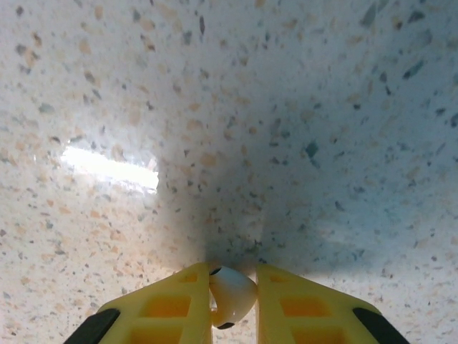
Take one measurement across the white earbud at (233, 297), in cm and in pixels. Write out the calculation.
Physical span: about 1.8 cm
Edges: (231, 268), (236, 323)
Apparent span = sqrt((236 - 231)^2 + (323 - 268)^2) = 55 px
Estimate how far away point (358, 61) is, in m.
0.062
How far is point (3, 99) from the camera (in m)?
0.068
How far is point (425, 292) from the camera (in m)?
0.098
